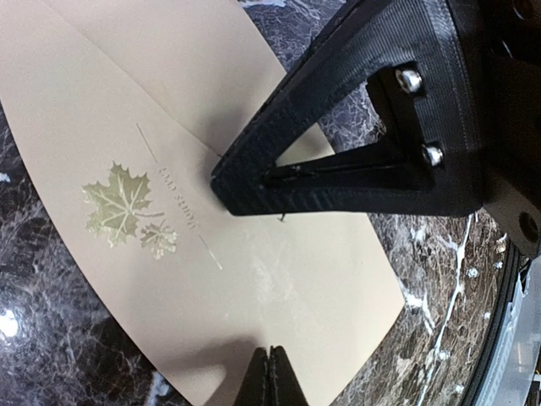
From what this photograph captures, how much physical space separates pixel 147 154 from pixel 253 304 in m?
0.062

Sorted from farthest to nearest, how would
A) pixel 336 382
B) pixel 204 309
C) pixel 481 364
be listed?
1. pixel 481 364
2. pixel 336 382
3. pixel 204 309

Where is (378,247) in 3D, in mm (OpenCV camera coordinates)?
(57, 21, 135)

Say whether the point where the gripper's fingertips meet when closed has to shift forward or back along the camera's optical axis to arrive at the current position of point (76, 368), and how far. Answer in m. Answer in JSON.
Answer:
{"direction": "back", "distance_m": 0.026}

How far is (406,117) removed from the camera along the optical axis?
0.218 feet

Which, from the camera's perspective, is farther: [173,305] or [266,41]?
[266,41]

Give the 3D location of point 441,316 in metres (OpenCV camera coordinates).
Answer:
(0.122, 0.077, 0.163)

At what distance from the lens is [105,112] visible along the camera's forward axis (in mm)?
84

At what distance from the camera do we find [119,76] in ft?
0.287

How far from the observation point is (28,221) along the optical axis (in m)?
0.067

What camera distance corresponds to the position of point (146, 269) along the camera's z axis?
0.274 feet

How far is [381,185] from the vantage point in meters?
0.077

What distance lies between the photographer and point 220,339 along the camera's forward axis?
90 mm

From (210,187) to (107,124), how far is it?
4.1 cm

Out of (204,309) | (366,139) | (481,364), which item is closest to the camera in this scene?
(204,309)

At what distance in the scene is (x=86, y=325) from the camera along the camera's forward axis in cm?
7.1

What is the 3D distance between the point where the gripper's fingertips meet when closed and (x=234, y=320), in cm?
1.9

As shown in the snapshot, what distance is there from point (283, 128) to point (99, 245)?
63mm

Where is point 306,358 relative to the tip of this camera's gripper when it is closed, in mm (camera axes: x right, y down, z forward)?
(15, 8, 12)

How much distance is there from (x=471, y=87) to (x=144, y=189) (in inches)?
3.72

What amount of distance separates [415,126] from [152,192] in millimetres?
78

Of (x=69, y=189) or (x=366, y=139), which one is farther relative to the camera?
(x=366, y=139)

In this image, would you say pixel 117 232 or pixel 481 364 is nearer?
pixel 117 232

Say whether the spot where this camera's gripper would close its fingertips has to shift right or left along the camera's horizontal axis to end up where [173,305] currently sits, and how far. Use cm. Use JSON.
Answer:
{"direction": "left", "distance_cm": 3.1}

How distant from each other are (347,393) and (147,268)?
107mm

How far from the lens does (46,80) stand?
74 millimetres

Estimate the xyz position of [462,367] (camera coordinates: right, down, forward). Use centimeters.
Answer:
(16.8, 13.8, 17.8)
